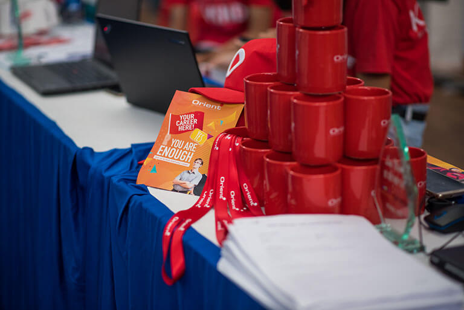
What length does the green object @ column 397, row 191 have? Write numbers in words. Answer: twenty-one centimetres
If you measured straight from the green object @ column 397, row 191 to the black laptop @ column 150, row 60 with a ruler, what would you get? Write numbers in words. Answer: seventy-four centimetres
